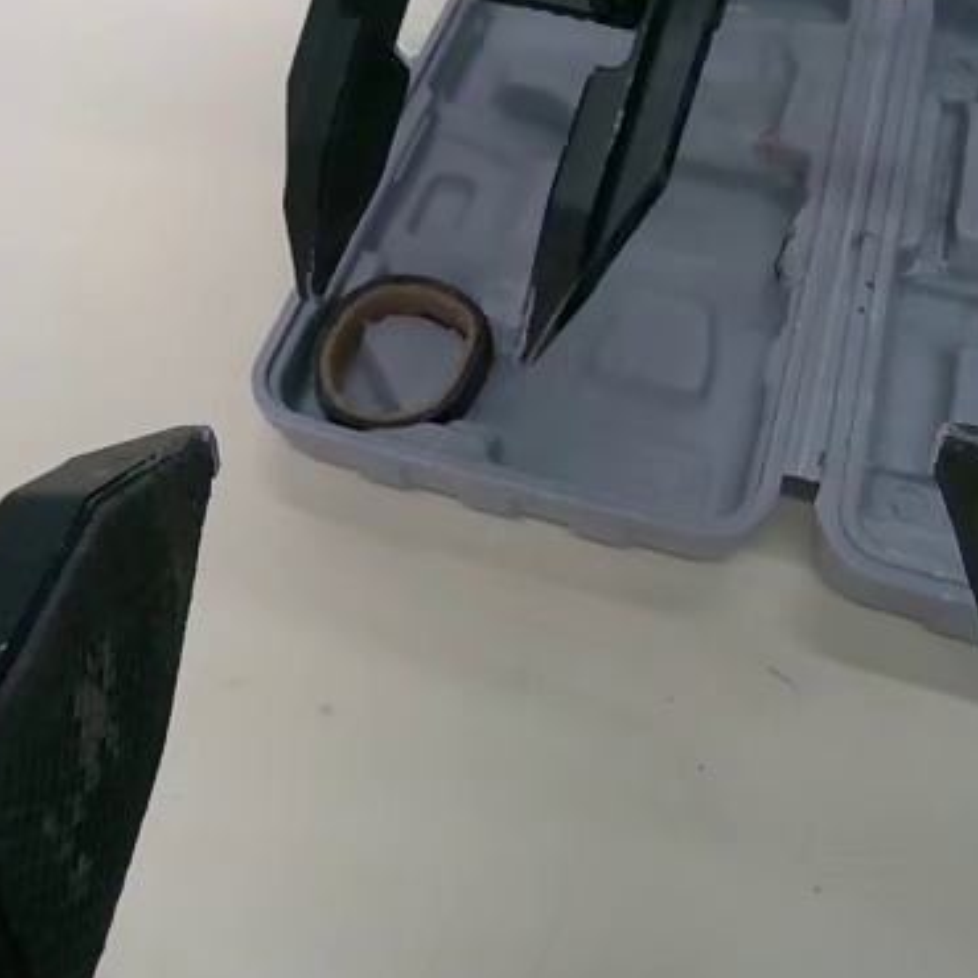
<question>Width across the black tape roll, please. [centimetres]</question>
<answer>4.1</answer>
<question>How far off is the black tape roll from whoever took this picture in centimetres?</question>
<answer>25.3</answer>
